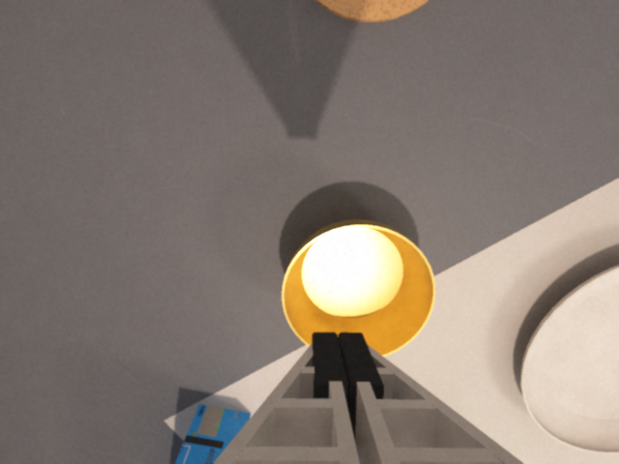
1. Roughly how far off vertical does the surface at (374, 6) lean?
90 degrees
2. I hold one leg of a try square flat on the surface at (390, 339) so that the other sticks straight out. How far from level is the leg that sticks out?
7 degrees
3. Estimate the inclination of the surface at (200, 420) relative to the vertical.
0 degrees
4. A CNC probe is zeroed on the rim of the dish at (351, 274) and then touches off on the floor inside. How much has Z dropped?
0.032 m
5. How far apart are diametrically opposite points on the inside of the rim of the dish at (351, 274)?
0.087 m
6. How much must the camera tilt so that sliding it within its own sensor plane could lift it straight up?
72 degrees
